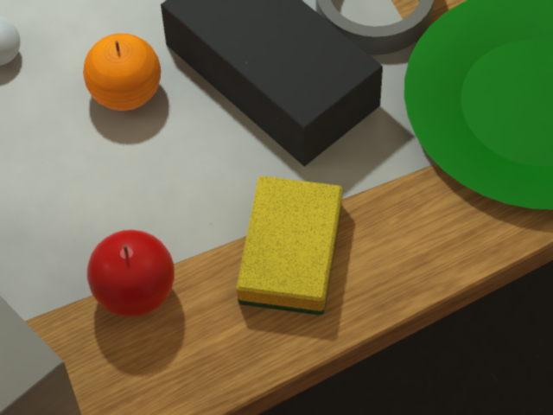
What distance is the box at (x=277, y=67) from the camera at (cm)? Just the number.
Answer: 113.9
Compare the depth of point (x=403, y=392) and the sponge at (x=289, y=245); which is closer to the camera?
Answer: sponge at (x=289, y=245)
What is the distance between the box at (x=277, y=67) and the sponge at (x=289, y=245), measured point to point (cm)? Just the number.
Answer: 14.4
Point (x=550, y=12) — depth (cm)? Just the number.
Answer: 121.5
What's the camera depth reading for point (x=232, y=181) (cm)? Just the number.
Answer: 115.0
Point (x=140, y=204) closer than 200cm to the lens? Yes or no?
Answer: Yes.
does the camera sit more than 50cm from point (x=336, y=310)
Yes or no?
Answer: Yes.
